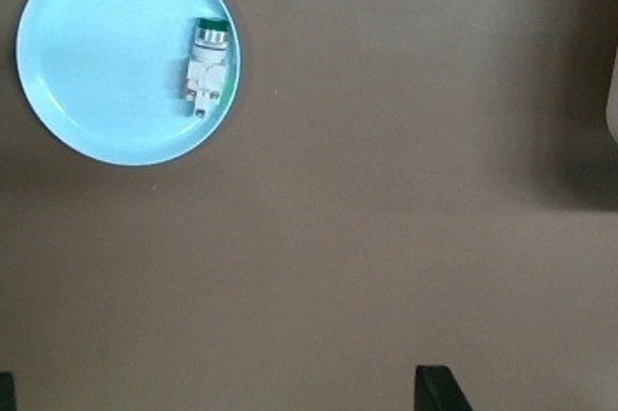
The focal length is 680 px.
**Question:** lateral delta fingertips to the light blue plate @ [107, 25]
Give it in centimeters. Leave out the unit. Use signs: + is left.
**Answer:** 12

**Question:** Determine the axial distance between the fingertips and the light blue plate @ [107, 25]. Give it in centimeters. Leave out the unit.
**Answer:** 41

**Question:** How much higher or lower than the tool line is the light blue plate @ [107, 25], as seen by the wrist camera? Give it in centimeters. Leave out the unit. Use signs: + is down.
**Answer:** -11

